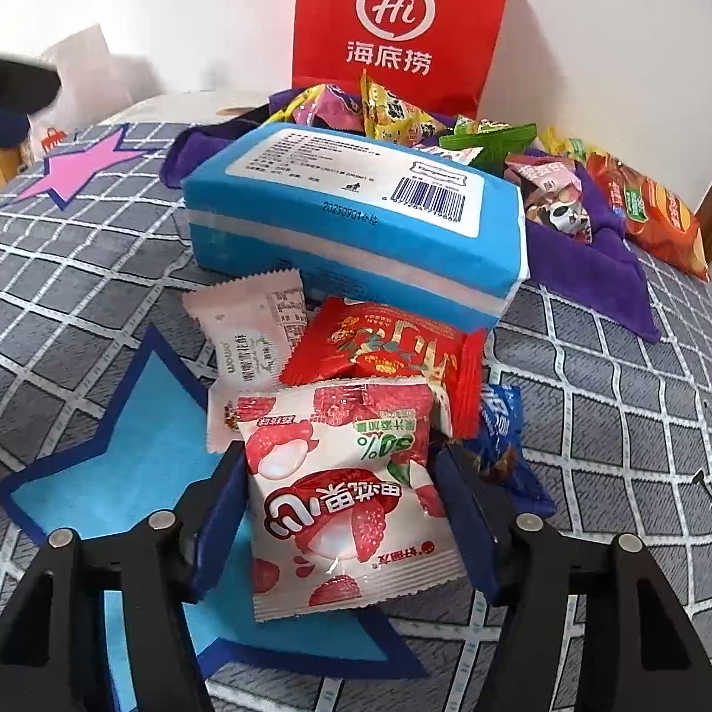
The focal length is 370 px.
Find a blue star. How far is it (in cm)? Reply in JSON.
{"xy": [132, 475], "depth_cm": 11.2}
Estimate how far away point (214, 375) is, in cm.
14.8
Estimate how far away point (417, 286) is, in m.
0.148
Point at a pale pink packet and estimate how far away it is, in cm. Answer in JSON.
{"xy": [251, 326], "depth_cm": 14.1}
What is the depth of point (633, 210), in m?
0.274
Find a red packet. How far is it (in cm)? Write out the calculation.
Location: (387, 350)
Edge pixels: (303, 334), (480, 387)
Size in pixels = √((480 - 303)² + (387 - 334)²) = 185 px
Real size ≈ 7.1 cm
Distance from the camera = focal length × real size / size in pixels = 370 × 7.1 / 185 = 14.2 cm
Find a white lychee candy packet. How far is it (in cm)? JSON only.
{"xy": [345, 504], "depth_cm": 9.9}
